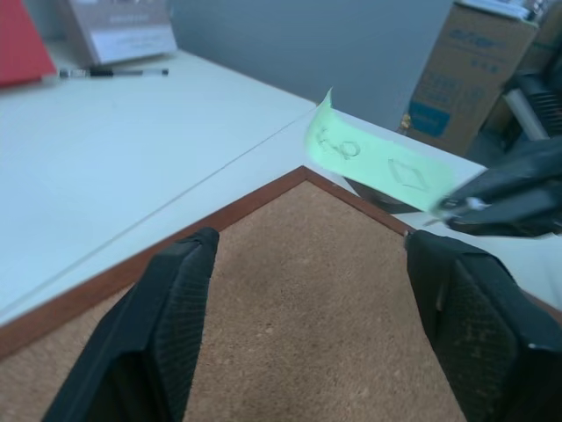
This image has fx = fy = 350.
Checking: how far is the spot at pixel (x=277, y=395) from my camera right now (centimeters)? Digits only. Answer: 17.8
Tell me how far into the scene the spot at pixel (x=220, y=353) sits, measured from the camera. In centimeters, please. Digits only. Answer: 18.9
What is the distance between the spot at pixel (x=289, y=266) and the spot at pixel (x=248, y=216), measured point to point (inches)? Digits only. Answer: 2.4
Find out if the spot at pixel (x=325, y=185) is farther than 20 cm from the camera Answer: yes
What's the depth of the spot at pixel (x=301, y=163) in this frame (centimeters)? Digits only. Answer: 39.7
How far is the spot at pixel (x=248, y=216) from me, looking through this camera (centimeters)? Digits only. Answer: 28.9
